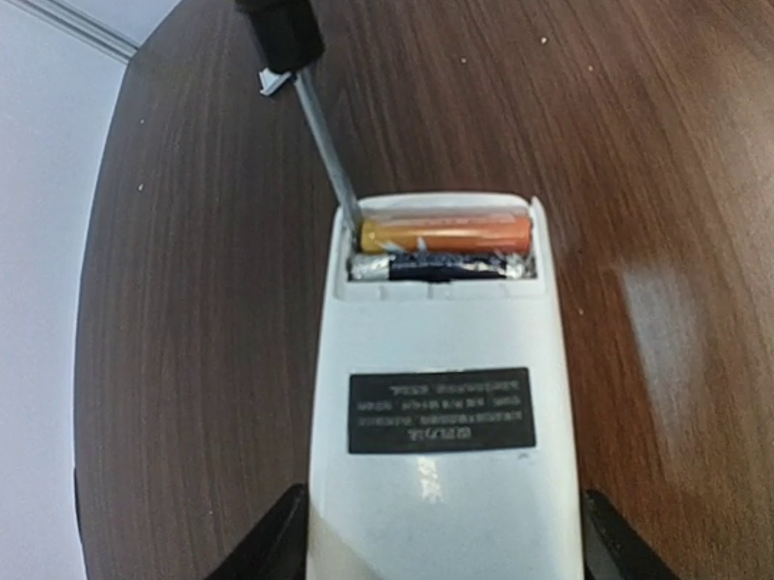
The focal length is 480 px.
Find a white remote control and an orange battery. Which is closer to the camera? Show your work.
White remote control: at (438, 394), depth ≈ 9.3 cm
Orange battery: at (445, 227), depth ≈ 11.9 cm
Compare the depths: 9.3 < 11.9
Closer: white remote control
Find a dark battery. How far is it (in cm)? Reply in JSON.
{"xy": [440, 269], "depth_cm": 11.3}
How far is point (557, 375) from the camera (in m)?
0.10
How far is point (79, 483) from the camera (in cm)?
36.7
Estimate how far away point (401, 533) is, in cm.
7.9
